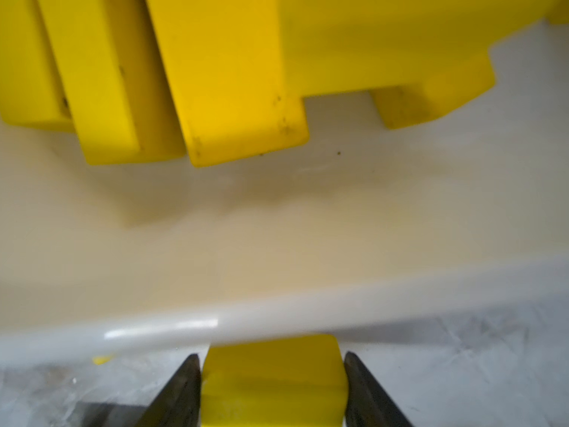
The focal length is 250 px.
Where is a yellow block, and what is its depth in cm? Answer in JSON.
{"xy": [272, 393], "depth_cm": 8.1}
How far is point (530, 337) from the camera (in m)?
0.103
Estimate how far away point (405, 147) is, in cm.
8.6
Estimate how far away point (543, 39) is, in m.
0.077
